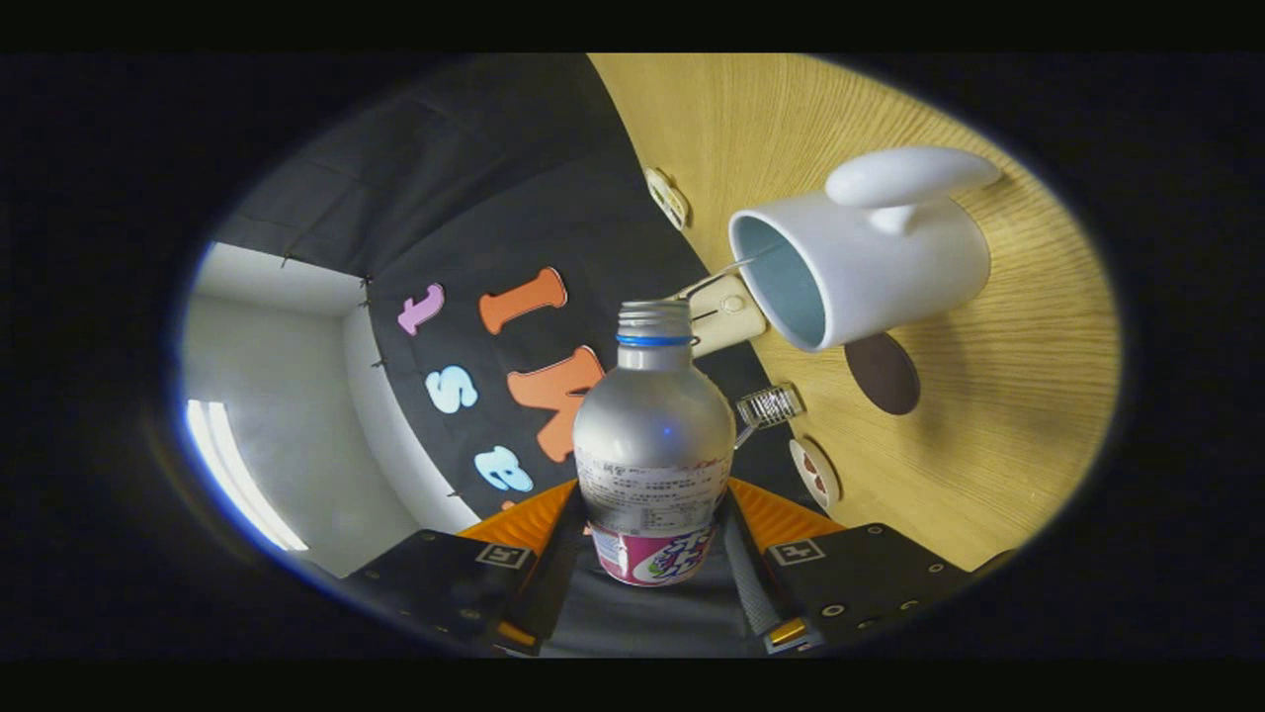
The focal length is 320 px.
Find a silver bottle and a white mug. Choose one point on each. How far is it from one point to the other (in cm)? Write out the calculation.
Silver bottle: at (652, 436), depth ≈ 9.9 cm
White mug: at (867, 248), depth ≈ 8.6 cm
Difference in the image plane ≈ 10.6 cm
Depth difference = 9.9 - 8.6 = 1.3 cm
Total distance = √(difference in the image plane² + depth difference²) = √(10.6² + 1.3²) = 10.7 cm
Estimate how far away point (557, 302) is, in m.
0.876
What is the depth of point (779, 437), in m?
0.874
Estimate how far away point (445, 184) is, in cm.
69.9
